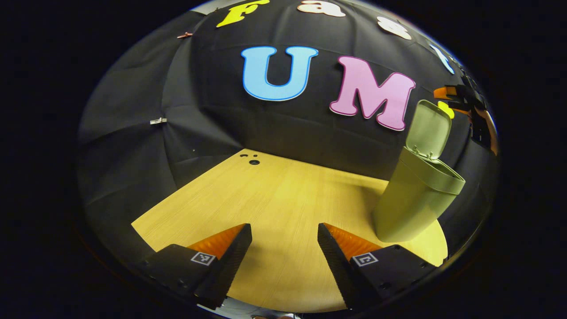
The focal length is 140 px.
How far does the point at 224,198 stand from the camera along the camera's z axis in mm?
434

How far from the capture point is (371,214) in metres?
0.422

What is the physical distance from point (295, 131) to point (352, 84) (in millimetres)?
352

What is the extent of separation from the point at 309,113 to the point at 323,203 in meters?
0.415

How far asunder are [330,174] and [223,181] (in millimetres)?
503

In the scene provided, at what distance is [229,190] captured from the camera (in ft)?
1.566

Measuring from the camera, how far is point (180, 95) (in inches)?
20.09

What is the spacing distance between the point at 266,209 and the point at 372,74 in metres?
0.721

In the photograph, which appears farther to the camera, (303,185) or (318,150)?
(318,150)

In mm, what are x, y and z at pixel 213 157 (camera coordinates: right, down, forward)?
(-423, -40, 777)

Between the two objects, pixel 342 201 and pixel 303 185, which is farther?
pixel 303 185

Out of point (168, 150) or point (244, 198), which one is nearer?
point (244, 198)

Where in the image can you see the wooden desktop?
[274,199]

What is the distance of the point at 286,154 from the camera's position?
730 mm

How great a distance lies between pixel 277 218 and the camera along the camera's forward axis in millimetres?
390

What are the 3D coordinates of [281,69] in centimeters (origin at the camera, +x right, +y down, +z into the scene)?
(-0.8, -43.9, 46.5)

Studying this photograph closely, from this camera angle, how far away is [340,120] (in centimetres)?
54.5

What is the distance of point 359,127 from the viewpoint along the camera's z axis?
0.537 metres
